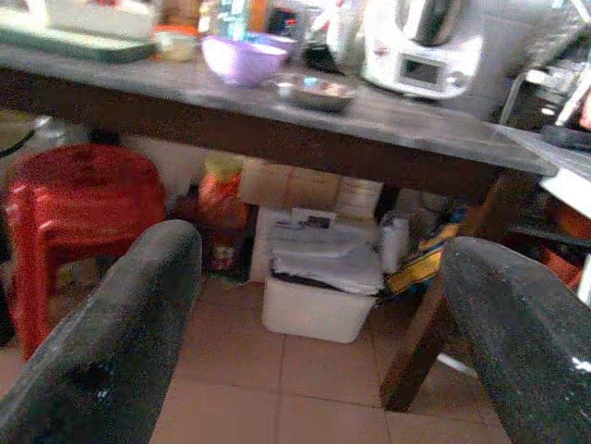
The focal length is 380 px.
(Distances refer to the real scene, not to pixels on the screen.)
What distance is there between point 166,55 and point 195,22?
36.6 cm

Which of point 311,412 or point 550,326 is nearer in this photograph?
point 550,326

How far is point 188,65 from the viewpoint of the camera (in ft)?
2.476

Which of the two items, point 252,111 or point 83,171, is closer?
point 252,111

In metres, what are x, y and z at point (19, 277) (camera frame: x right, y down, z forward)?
(-0.598, 0.119, 0.800)

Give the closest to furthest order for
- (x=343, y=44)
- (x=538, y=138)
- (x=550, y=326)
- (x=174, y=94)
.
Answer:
1. (x=550, y=326)
2. (x=174, y=94)
3. (x=538, y=138)
4. (x=343, y=44)

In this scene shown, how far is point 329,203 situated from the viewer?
1167 millimetres

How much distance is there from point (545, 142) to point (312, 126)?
551 millimetres

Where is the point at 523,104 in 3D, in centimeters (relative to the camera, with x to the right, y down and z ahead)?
(61.2, -31.9, 102.5)

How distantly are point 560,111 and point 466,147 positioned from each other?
1.615 ft

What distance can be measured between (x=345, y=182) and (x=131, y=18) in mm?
693

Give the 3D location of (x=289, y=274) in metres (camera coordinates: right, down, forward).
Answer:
(-0.027, 0.142, 1.018)

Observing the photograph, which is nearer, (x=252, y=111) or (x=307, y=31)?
(x=252, y=111)

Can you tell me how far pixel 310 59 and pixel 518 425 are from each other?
43.72 inches

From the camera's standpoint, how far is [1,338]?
926 millimetres

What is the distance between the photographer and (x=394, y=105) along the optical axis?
2.571 feet

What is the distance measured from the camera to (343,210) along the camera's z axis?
120.2cm

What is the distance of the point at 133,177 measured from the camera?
0.859m

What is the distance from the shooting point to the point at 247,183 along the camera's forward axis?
1.129 m

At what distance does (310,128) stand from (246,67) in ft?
0.512

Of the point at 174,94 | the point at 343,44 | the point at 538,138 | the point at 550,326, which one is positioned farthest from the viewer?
the point at 343,44

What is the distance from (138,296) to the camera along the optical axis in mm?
67

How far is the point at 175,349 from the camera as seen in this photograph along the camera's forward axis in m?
0.084
